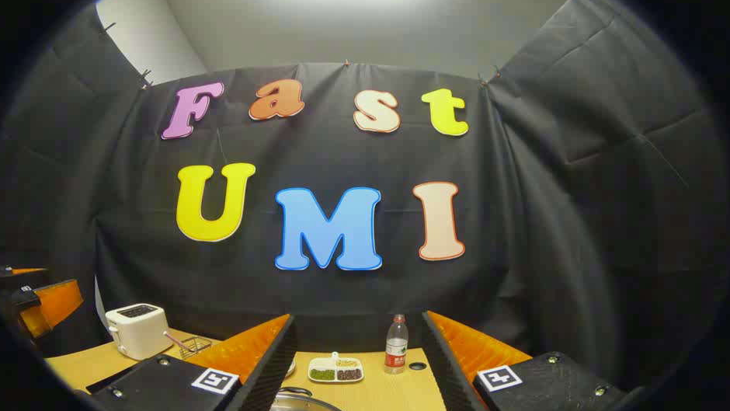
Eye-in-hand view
Prompt: I want to know how far the bottle at x=395, y=343 is from the camera.
[A] 58.4 centimeters
[B] 91.8 centimeters
Response: A

Prompt: Tell me the distance between the bottle at x=395, y=343 and the small two-part dish at x=335, y=370.
[A] 38.2 centimeters
[B] 20.0 centimeters
[C] 10.5 centimeters
Response: B

Prompt: distance from camera to the surface at x=345, y=361?
[A] 62.9 centimeters
[B] 35.3 centimeters
[C] 19.8 centimeters
Response: A

Prompt: what is distance between the surface at x=213, y=213 and the loop handle at x=296, y=390
[A] 70.6 centimeters
[B] 33.2 centimeters
Response: A

